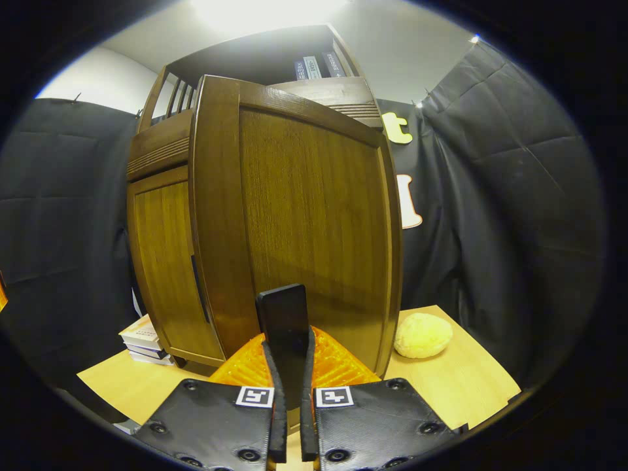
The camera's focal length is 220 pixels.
Q1. how far away is the surface at (214, 135) from the camera in this shot
(Unit: centimetres) Tell me briefly.
A1. The depth is 12.6 cm.

Q2. Quick one: depth of the surface at (150, 359) in centimetres? Tell me briefly.
A2. That's 36.1 cm.

Q3. whats closer to the camera the surface at (220, 274) or the surface at (456, 154)
Tell me briefly.
A3. I'd say the surface at (220, 274).

Q4. How far from the camera would you say the surface at (253, 285) is in centimetres? Tell me briefly.
A4. Close to 15.4 cm.

Q5. What's the spatial distance between the surface at (269, 189) and the surface at (220, 274) in centimetres? Tell me briefly.
A5. Around 8.7 cm, point to point.

Q6. ok so the surface at (245, 375) and the surface at (269, 189), which one is further away from the camera in this shot
Tell me briefly.
A6. the surface at (269, 189)

